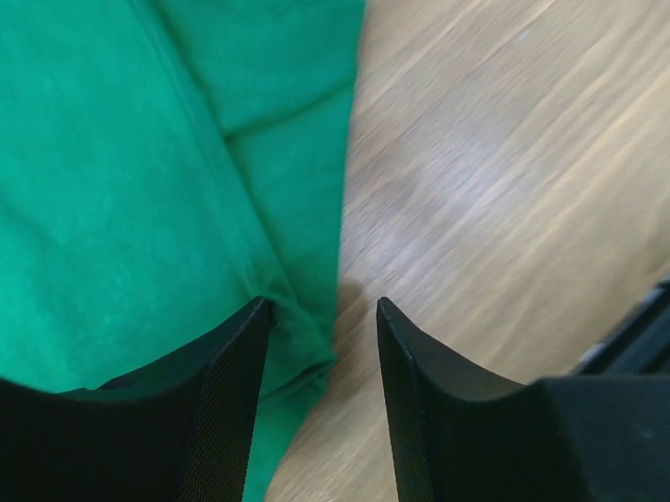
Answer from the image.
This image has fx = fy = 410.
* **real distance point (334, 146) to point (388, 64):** 4 centimetres
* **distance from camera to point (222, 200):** 15 centimetres
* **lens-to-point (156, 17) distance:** 14 centimetres
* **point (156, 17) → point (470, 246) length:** 14 centimetres
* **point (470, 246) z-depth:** 17 centimetres
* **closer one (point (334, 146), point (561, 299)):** point (334, 146)
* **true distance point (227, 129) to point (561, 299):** 15 centimetres
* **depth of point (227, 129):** 14 centimetres
